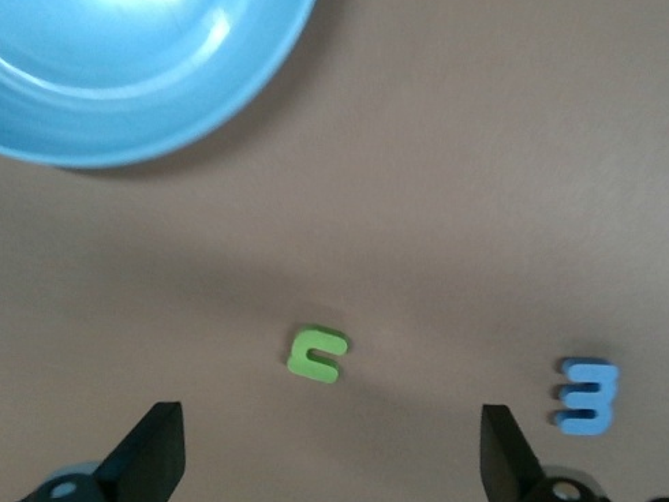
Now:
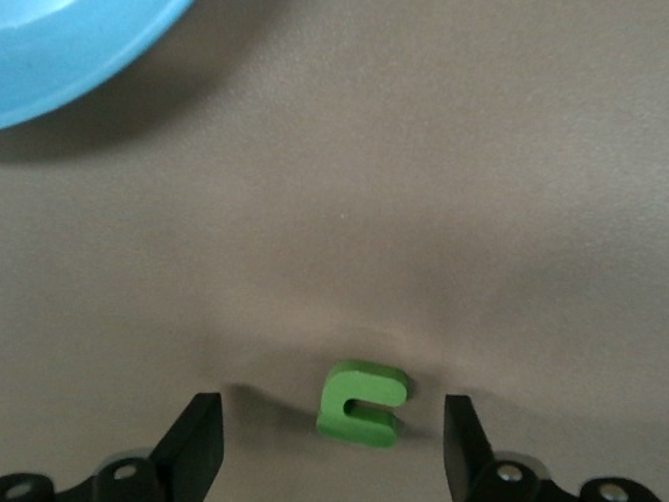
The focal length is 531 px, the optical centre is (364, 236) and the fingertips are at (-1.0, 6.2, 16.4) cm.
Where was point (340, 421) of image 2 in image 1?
[302, 362]
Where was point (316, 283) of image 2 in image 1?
[295, 272]
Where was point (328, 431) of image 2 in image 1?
[293, 367]
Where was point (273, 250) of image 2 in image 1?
[269, 249]
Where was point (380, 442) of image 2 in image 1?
[326, 378]
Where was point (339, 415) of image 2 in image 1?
[302, 358]
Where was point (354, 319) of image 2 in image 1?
[318, 299]
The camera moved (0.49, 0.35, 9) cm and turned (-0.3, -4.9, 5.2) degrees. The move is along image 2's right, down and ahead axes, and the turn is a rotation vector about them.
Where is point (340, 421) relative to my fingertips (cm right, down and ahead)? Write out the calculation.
In image 1: (302, 362)
Lens distortion: small
Corrected for the turn = (302, 362) rotated by (0.3, 4.9, -5.2) degrees = (359, 361)
Shift in y = 361 - 421 = -60 px
Pixels from centre = 361 - 236 = 125 px
Depth = (focal length * move down - pixels from centre * move ahead) / shift = (531 * 0.35 - 125 * 9) / (-60) = (185.85 - 1125) / (-60) = -939.15 / (-60) = 15.7 cm
Right of the camera = (x - centre x) * depth / focal length = (340 - 364) * 15.7 / 531 = -0.7 cm
Down from the camera = (y - centre y) * depth / focal length = (421 - 236) * 15.7 / 531 = 5.5 cm
Offset = (right, down, depth) - fingertips = (-0.7, 5.5, 15.7) - (-1.0, 6.2, 16.4) = (0.3, -0.7, -0.7) cm
Between the fingers? yes
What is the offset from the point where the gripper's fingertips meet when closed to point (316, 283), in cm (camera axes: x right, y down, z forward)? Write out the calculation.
In image 1: (295, 272)
Lens distortion: small
Corrected for the turn = (295, 272) rotated by (0.3, 4.9, -5.2) degrees = (344, 273)
Shift in x = 344 - 316 = 28 px
Pixels from centre = 344 - 364 = -20 px
Depth = (focal length * move right - pixels from centre * move ahead) / shift = (531 * 0.49 - (-20) * 9) / 28 = (260.19 - (-180)) / 28 = 440.19 / 28 = 15.7 cm
Right of the camera = (x - centre x) * depth / focal length = (316 - 364) * 15.7 / 531 = -1.4 cm
Down from the camera = (y - centre y) * depth / focal length = (283 - 236) * 15.7 / 531 = 1.4 cm
Offset = (right, down, depth) - fingertips = (-1.4, 1.4, 15.7) - (-1.0, 6.2, 16.4) = (-0.4, -4.8, -0.7) cm
Between the fingers? no
